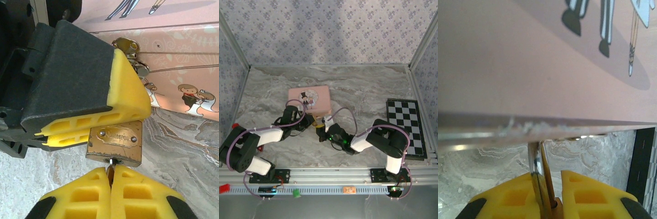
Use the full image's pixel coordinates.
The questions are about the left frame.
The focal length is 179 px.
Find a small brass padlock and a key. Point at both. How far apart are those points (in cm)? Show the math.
Small brass padlock: pixel (115, 143), depth ≈ 9.1 cm
Key: pixel (111, 166), depth ≈ 9.0 cm
Difference in the image plane ≈ 1.2 cm
Depth difference = 9.1 - 9.0 = 0.1 cm
Total distance = √(difference in the image plane² + depth difference²) = √(1.2² + 0.1²) = 1.2 cm
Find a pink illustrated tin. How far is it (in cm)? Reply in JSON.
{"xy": [190, 68], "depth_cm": 10.6}
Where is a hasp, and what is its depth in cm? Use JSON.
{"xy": [132, 57], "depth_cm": 12.1}
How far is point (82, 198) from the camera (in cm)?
7.3
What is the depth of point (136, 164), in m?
0.093
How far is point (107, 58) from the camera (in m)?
0.088
